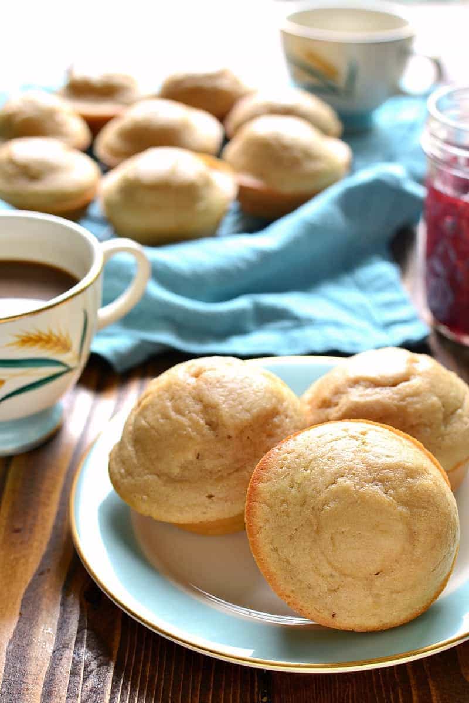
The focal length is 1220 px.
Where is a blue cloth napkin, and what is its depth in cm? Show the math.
Position in the image: (281, 282)
Endpoints: (95, 338), (415, 221)
Span in the image = sqrt((415 - 95)^2 + (338 - 221)^2) = 341 px
Actual span ≈ 17.1 cm
Depth = focal length * actual span / span in the image = 1220 * 17.1 / 341 = 61.2 cm
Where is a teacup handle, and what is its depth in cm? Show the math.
Position in the image: (131, 288)
Endpoints: (115, 321), (133, 241)
Span in the image = sqrt((133 - 115)^2 + (321 - 241)^2) = 82 px
Actual span ≈ 3.6 cm
Depth = focal length * actual span / span in the image = 1220 * 3.6 / 82 = 53.6 cm
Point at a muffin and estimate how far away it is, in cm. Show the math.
Position in the image: (353, 526)
Endpoints: (267, 454), (437, 595)
Span in the image = sqrt((437 - 267)^2 + (595 - 454)^2) = 221 px
Actual span ≈ 7.4 cm
Depth = focal length * actual span / span in the image = 1220 * 7.4 / 221 = 40.9 cm
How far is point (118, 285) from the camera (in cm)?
58.7
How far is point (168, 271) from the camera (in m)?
0.60
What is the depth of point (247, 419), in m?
0.45
